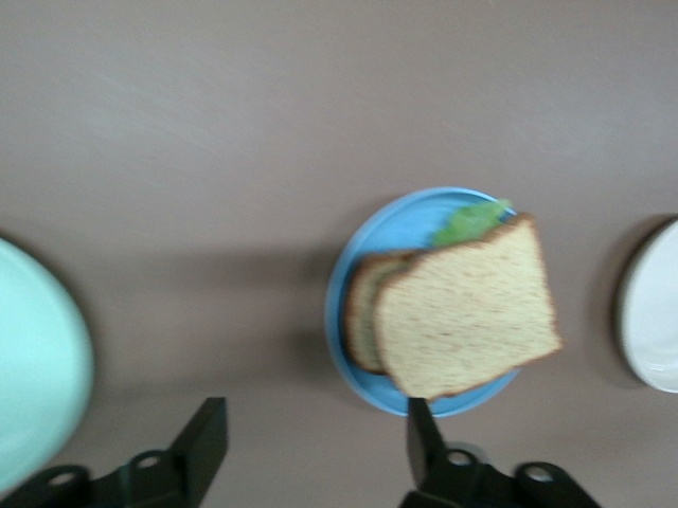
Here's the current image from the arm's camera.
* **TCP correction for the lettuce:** 114 millimetres to the right; 78 millimetres up
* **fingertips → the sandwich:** 153 millimetres
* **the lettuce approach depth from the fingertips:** 170 millimetres
